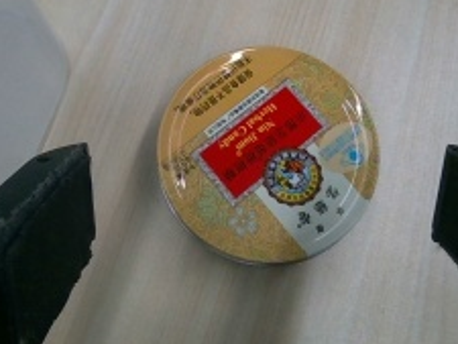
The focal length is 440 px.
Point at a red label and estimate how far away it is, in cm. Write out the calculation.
Position in the image: (267, 153)
Opposite edges: (218, 176), (302, 105)
Apparent span = sqrt((302 - 218)^2 + (176 - 105)^2) = 110 px
Physical span: about 3.6 cm
Depth = focal length * physical span / apparent span = 440 * 3.6 / 110 = 14.4 cm
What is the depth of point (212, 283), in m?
0.15
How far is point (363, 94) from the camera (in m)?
0.17
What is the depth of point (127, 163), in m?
0.16
